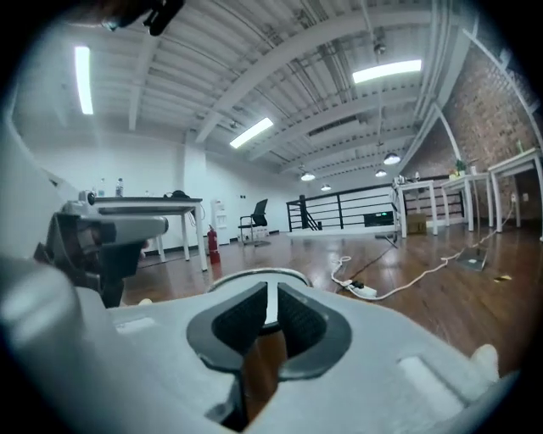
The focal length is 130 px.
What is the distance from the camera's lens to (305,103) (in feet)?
7.654

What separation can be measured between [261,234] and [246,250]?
207.9cm

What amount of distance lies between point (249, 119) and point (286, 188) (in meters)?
3.692

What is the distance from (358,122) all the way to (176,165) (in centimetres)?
463.1

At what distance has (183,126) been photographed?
2376 mm

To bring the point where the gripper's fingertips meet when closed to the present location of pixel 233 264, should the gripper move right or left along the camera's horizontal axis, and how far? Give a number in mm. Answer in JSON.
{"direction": "left", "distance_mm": 472}

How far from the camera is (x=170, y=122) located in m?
2.095

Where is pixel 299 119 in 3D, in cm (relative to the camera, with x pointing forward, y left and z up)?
(288.6, -66.0, 258.6)

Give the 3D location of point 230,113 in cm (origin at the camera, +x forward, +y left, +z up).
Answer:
(237.4, 101.1, 239.4)

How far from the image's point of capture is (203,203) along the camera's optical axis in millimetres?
2932

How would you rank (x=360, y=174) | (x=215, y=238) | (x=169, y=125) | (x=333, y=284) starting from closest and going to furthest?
(x=333, y=284), (x=215, y=238), (x=169, y=125), (x=360, y=174)

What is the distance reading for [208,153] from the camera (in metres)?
3.140

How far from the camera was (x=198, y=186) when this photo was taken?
276.9 centimetres

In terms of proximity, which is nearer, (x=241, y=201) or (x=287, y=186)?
(x=241, y=201)

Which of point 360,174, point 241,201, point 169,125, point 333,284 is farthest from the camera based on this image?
point 360,174

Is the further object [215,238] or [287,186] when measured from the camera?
[287,186]

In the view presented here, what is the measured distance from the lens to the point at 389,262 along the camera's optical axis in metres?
0.826

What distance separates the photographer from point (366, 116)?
251.5 centimetres

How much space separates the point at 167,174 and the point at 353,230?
4437 millimetres

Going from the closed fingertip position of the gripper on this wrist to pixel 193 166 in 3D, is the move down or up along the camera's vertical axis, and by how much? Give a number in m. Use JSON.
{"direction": "up", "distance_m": 1.267}

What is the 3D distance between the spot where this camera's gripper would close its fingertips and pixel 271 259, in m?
1.465

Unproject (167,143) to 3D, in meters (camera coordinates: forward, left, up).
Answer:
(2.250, 2.530, 1.740)

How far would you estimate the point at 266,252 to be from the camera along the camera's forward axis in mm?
1921

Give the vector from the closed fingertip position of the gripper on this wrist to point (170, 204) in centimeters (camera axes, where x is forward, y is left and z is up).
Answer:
(90.3, 96.8, 16.8)

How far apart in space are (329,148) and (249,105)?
3.374m

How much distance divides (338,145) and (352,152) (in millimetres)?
1051
